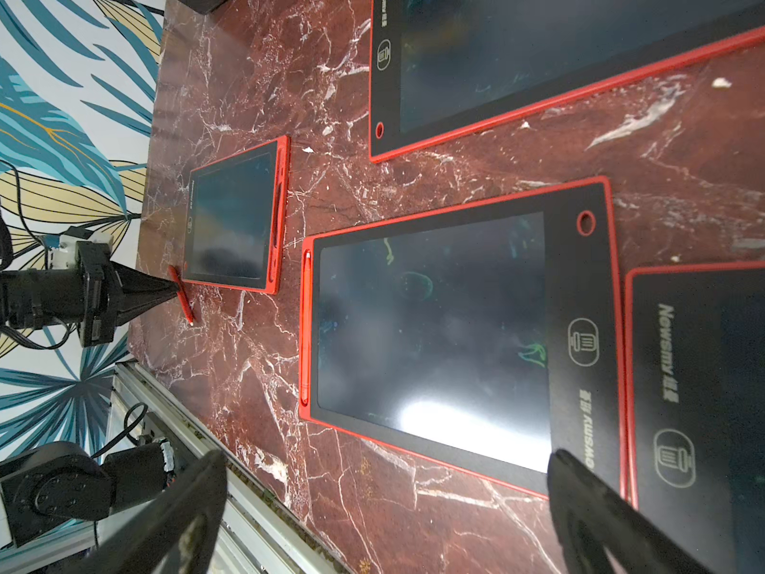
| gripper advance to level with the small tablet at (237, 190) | 0.301 m |
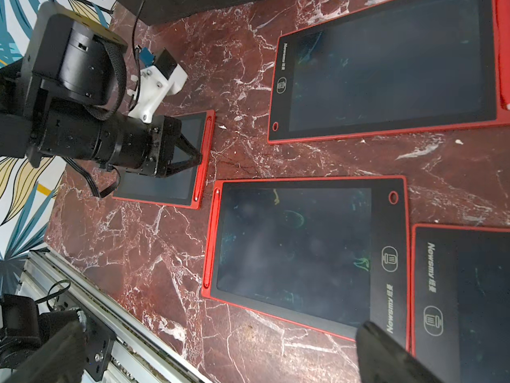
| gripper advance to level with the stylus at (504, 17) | 0.208 m |
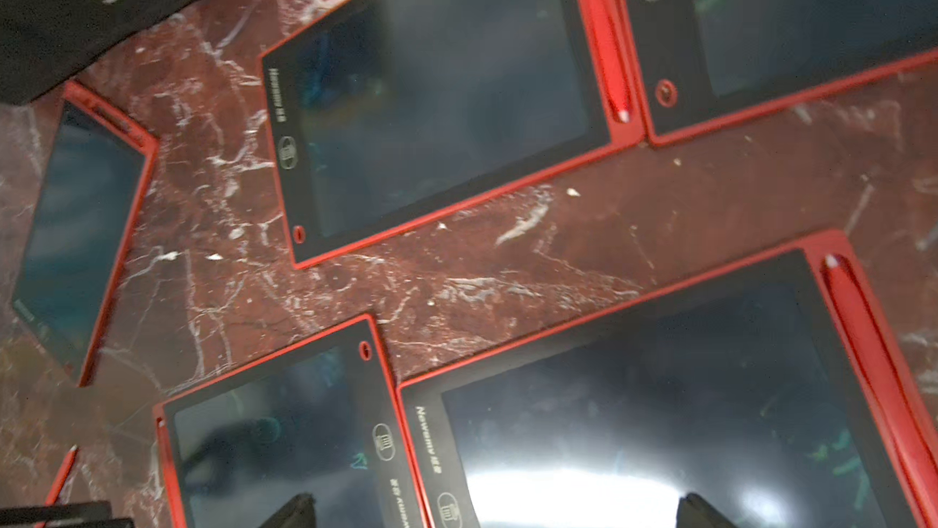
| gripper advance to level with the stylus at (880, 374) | 0.056 m |
